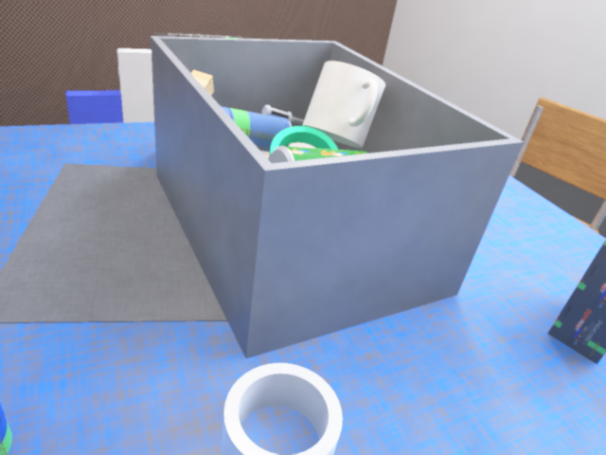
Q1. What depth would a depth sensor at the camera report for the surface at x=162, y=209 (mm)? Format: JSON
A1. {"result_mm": 687}

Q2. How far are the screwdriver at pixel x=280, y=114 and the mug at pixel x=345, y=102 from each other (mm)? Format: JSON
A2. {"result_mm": 136}

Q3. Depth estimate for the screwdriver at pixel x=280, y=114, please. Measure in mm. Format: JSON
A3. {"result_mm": 709}

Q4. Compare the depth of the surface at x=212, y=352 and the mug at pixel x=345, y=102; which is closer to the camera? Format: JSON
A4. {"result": "surface at x=212, y=352"}

